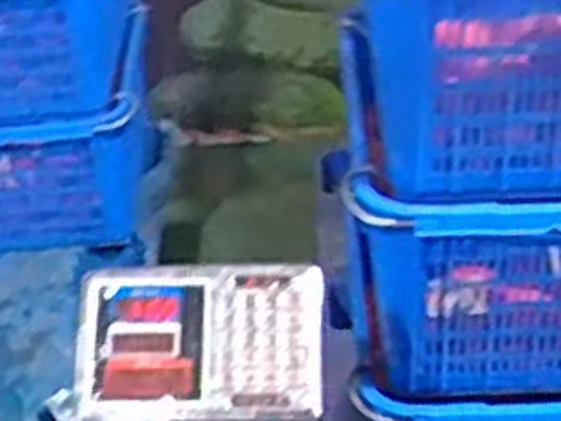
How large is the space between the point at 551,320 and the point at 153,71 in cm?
153.5

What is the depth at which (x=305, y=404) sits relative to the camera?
1.118 metres

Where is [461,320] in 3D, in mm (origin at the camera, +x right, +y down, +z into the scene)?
(218, 132, 1352)

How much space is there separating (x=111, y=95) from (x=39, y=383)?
570 mm

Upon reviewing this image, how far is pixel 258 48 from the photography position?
8.535 ft

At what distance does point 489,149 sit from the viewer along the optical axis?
1222 mm

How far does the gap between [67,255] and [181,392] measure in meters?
1.274

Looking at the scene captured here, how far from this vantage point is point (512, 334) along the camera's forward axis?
4.512 feet

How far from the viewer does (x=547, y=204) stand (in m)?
1.249

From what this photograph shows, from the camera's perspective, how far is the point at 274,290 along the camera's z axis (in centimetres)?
116.7

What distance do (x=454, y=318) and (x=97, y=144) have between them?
109.4cm

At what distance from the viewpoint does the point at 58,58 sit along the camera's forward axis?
7.036ft

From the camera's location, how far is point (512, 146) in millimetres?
1215

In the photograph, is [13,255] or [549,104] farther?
[13,255]

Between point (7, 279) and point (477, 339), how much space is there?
1259 millimetres

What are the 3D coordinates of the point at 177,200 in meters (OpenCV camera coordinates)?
(-0.244, -0.023, 2.688)

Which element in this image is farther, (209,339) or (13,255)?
(13,255)

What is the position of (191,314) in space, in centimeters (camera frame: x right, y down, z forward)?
(-9.3, 10.9, 118.1)

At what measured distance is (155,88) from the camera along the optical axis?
270.6 cm

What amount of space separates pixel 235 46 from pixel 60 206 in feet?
1.909
